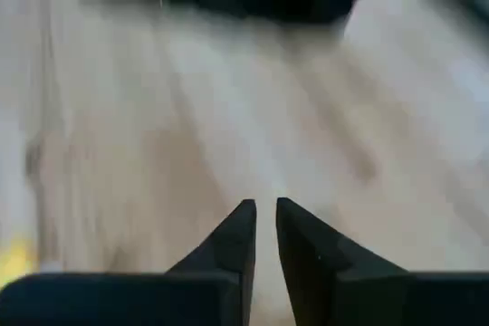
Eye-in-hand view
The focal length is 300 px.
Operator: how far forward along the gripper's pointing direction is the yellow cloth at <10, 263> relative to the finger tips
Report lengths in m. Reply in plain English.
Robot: The along-axis distance from the fingertips to the yellow cloth at <10, 263> works out to 0.064 m.
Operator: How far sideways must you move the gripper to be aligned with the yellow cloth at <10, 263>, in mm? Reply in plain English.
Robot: Laterally, the yellow cloth at <10, 263> lies away from the gripper tips by 167 mm to the left.
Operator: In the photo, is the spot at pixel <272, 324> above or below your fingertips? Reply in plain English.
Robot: The spot at pixel <272, 324> appears below the fingertips in the photo.
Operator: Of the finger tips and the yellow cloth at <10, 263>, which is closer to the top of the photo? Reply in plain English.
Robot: The finger tips are closer to the top edge than the yellow cloth at <10, 263>.
